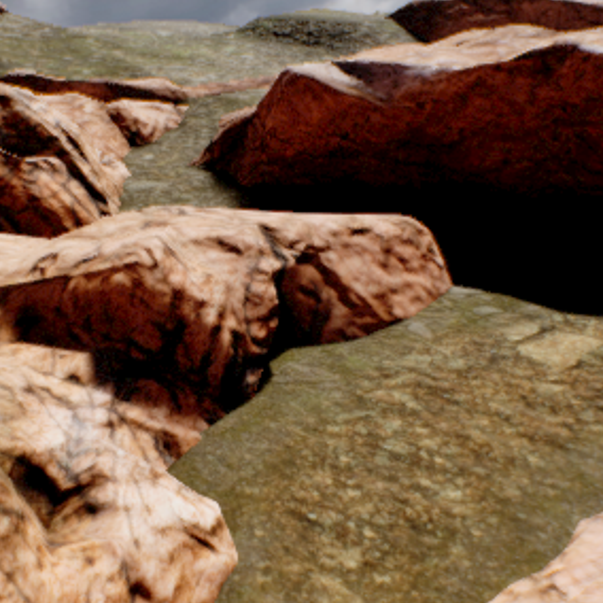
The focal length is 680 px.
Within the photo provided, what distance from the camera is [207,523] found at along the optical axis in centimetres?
1298

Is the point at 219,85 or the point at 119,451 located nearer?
the point at 119,451

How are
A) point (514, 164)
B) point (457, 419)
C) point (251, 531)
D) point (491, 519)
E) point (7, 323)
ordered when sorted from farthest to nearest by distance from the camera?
point (514, 164)
point (457, 419)
point (7, 323)
point (491, 519)
point (251, 531)

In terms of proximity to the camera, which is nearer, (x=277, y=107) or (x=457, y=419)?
(x=457, y=419)

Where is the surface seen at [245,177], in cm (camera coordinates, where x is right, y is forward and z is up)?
(-289, 3336, 611)

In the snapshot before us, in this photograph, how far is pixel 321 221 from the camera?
2269 centimetres

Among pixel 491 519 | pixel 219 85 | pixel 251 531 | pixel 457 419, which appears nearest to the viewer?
pixel 251 531

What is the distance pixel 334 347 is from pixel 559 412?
6.14 m

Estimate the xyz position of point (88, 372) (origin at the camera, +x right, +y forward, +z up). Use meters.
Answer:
(-4.88, 14.98, -1.62)

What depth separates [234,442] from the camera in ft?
50.6

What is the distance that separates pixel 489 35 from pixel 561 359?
2454 cm

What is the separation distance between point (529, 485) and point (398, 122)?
18772 millimetres

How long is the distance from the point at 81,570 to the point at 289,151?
24664 millimetres

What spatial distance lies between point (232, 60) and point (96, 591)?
58603 millimetres

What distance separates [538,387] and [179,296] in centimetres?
984

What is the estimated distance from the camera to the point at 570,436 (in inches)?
671

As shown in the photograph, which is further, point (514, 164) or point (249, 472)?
point (514, 164)

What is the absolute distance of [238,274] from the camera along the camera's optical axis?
60.5 feet

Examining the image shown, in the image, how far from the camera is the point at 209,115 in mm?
43695

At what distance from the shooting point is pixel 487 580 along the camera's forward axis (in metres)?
12.9

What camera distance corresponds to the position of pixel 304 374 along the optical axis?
18.4 metres

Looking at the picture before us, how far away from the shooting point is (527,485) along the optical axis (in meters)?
15.3

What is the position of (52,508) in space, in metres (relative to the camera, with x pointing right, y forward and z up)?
(-4.55, 11.88, -3.76)
